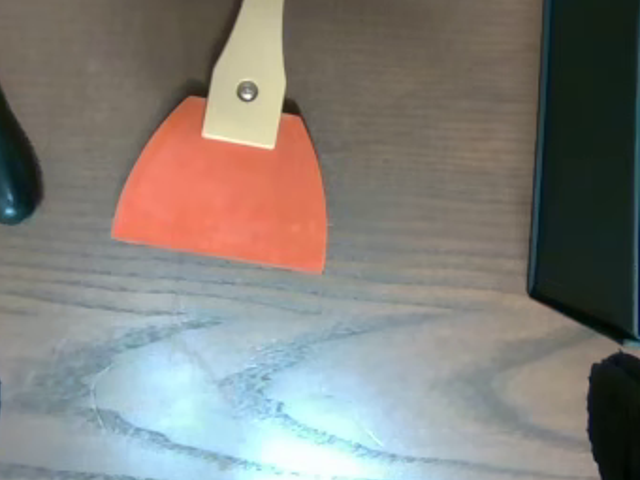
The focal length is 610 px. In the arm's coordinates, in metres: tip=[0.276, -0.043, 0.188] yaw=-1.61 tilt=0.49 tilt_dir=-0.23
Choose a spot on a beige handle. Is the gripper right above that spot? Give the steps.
Beige handle: pixel (247, 87)
Going straight down, the gripper lands at: (251, 250)
Error right in the picture ≈ -0.004 m
Error up in the picture ≈ 0.074 m
Picture right, in the arm's axes = (cos(yaw), sin(yaw)) = (cos(-1.61), sin(-1.61)) = (-0.039, -0.999)
Picture up, in the arm's axes = (-sin(yaw), cos(yaw)) = (0.999, -0.039)
Move = error right · picture right + error up · picture up = -0.004 · (-0.039, -0.999) + 0.074 · (0.999, -0.039) = (0.074, 0.001) m
Target = tip + move = (0.276, -0.043) + (0.074, 0.001) = (0.350, -0.042) m
Length of the move = √(0.074² + 0.001²) = 0.074 m
Lined up (within 0.02 m)? 0.074 ≥ 0.02, so no
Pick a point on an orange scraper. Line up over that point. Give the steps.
Orange scraper: pixel (223, 196)
Going straight down, the gripper lands at: (251, 250)
Error right in the picture ≈ -0.014 m
Error up in the picture ≈ 0.024 m
Picture right, in the arm's axes = (cos(yaw), sin(yaw)) = (cos(-1.61), sin(-1.61)) = (-0.039, -0.999)
Picture up, in the arm's axes = (-sin(yaw), cos(yaw)) = (0.999, -0.039)
Move = error right · picture right + error up · picture up = -0.014 · (-0.039, -0.999) + 0.024 · (0.999, -0.039) = (0.025, 0.013) m
Target = tip + move = (0.276, -0.043) + (0.025, 0.013) = (0.301, -0.030) m
Length of the move = √(0.025² + 0.013²) = 0.028 m
Already lined up (within 0.02 m)? 0.028 ≥ 0.02, so no
